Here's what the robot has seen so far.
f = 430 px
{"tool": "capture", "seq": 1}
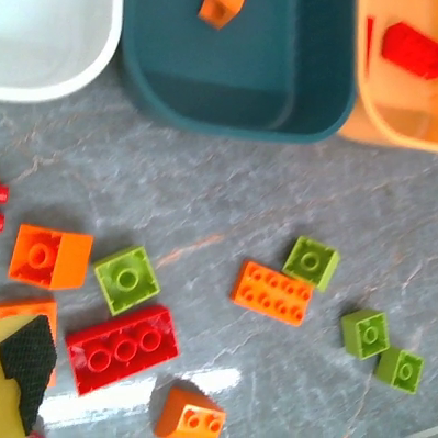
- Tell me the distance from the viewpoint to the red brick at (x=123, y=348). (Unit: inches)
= 10.6
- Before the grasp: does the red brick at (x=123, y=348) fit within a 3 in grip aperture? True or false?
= true
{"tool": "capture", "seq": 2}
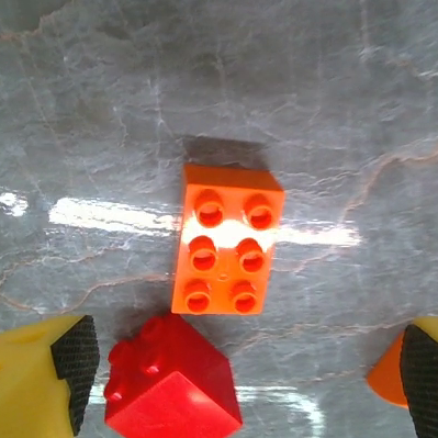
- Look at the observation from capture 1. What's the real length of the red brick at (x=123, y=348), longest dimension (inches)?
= 2.5
